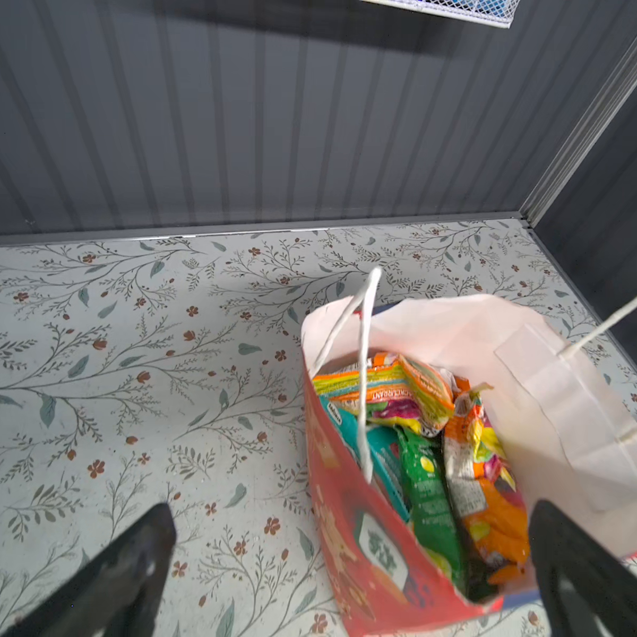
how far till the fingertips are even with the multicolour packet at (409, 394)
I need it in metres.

0.168 metres

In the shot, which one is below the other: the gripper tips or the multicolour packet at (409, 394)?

the gripper tips

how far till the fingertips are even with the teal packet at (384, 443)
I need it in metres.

0.154 metres

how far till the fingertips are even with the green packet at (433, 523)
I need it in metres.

0.107 metres

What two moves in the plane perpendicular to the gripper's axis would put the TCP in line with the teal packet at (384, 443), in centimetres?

2.9 centimetres right / 12.5 centimetres down

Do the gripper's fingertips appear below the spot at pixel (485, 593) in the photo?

no

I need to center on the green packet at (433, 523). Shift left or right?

right

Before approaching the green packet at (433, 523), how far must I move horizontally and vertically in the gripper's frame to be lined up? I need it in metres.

0.062 metres right / 0.151 metres down

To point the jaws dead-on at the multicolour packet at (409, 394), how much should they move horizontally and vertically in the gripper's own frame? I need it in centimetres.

4.9 centimetres right / 9.0 centimetres down

